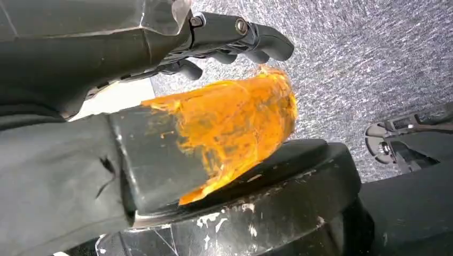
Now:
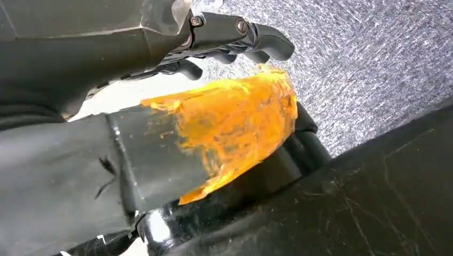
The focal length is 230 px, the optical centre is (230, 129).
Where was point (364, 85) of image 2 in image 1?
[380, 65]
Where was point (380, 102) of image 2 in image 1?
[390, 87]
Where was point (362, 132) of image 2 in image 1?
[362, 113]
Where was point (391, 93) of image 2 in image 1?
[405, 81]
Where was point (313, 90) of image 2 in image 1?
[325, 57]
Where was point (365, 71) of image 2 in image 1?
[386, 50]
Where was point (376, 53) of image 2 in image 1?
[406, 33]
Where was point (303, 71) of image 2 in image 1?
[319, 34]
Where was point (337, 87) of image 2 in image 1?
[351, 60]
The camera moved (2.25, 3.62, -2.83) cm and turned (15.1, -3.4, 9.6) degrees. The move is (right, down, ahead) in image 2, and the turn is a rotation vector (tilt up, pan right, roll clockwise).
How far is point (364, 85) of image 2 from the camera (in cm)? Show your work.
Same point in image 1: (380, 65)
Lens distortion: small
Corrected for the turn = (380, 65) rotated by (-15.1, 3.4, -9.6) degrees = (384, 101)
Parallax in x = 384 − 364 = 20 px
Pixels from centre = 384 − 230 = 154 px
Depth = (focal length × move right − pixels from centre × move ahead) ÷ parallax = (230 × 2.25 − 154 × (-2.83)) ÷ 20 = (517.5 − (-435.82)) ÷ 20 = 953.32 ÷ 20 = 47.7 cm
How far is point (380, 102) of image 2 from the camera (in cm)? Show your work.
Same point in image 1: (390, 87)
Lens distortion: small
Corrected for the turn = (390, 87) rotated by (-15.1, 3.4, -9.6) degrees = (402, 120)
Parallax in x = 402 − 380 = 22 px
Pixels from centre = 402 − 230 = 172 px
Depth = (focal length × move right − pixels from centre × move ahead) ÷ parallax = (230 × 2.25 − 172 × (-2.83)) ÷ 22 = (517.5 − (-486.76)) ÷ 22 = 1004.26 ÷ 22 = 45.6 cm
